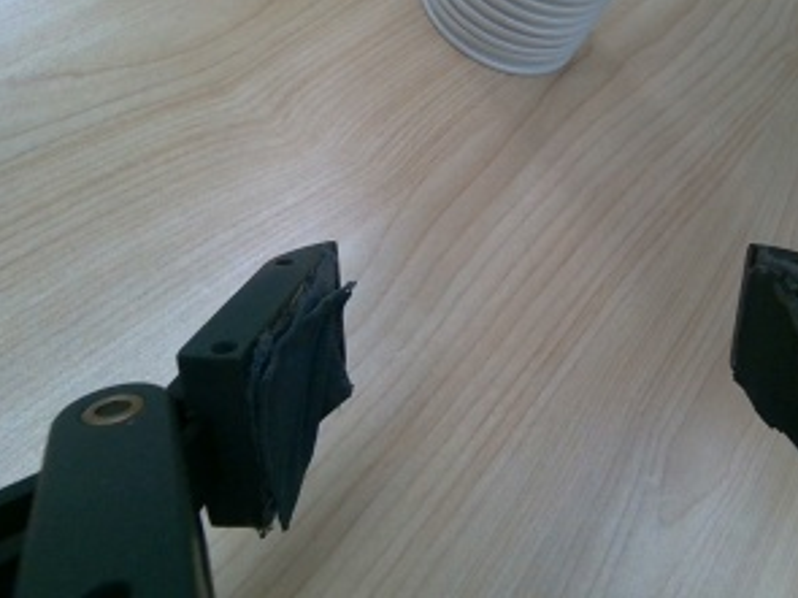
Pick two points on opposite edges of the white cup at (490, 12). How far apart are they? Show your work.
Real span ≈ 6.6 cm
Endpoints: (428, 12), (601, 12)
Span in pixels = 601 − 428 = 173 px
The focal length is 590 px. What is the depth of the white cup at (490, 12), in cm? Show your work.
Depth = focal length × real span ÷ span in pixels = 590 × 6.6 ÷ 173 = 22.5 cm
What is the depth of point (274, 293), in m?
0.08
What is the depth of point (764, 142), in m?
0.28
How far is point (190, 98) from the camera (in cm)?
18.0
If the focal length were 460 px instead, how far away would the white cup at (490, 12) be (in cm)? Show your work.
Depth = focal length × real span ÷ span in pixels = 460 × 6.6 ÷ 173 = 17.5 cm
